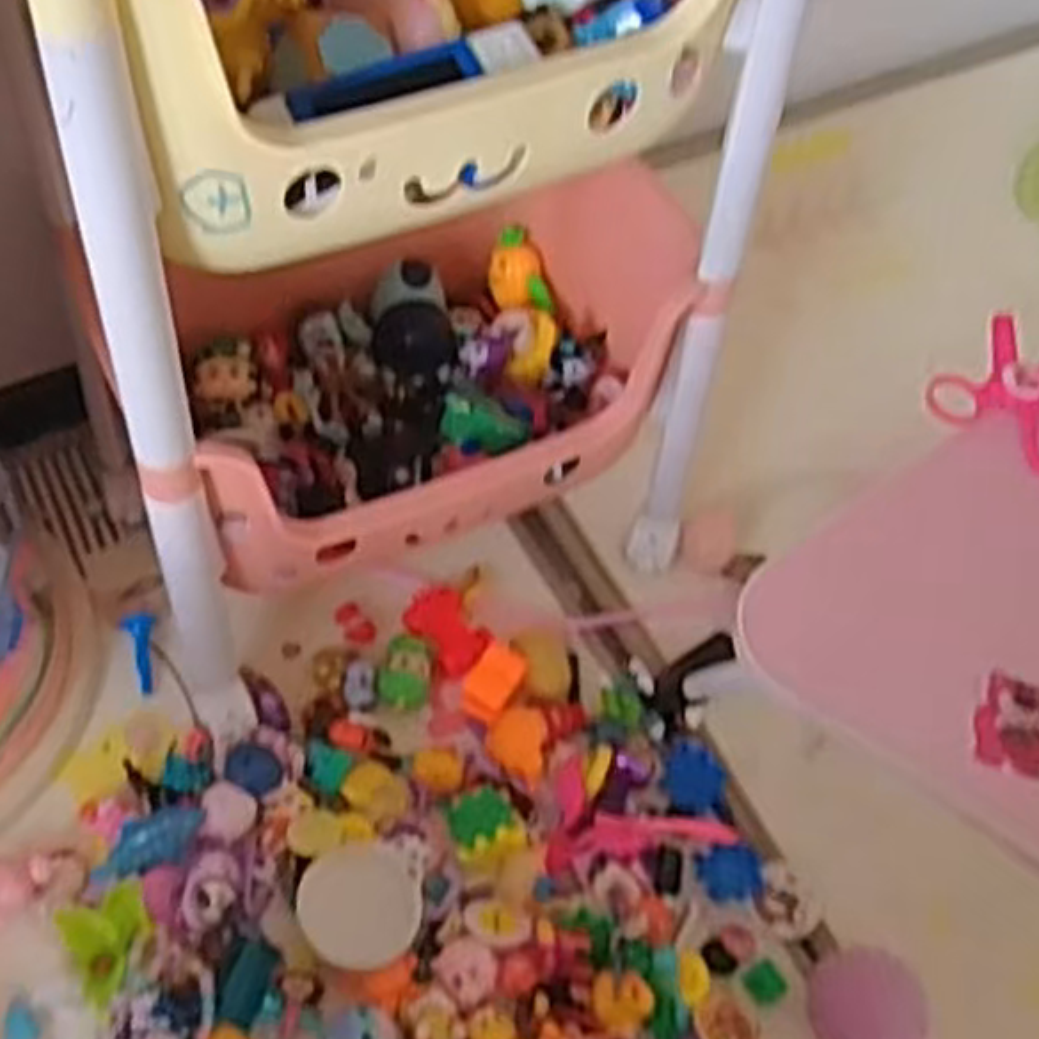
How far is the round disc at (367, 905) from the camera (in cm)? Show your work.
Edge pixels: (358, 839), (358, 972)
Real span: about 7.8 cm
Span in the image = 972 - 839 = 133 px
Focal length: about 1280 px
Distance = focal length * real span / span in the image = 1280 * 7.8 / 133 = 75.1 cm
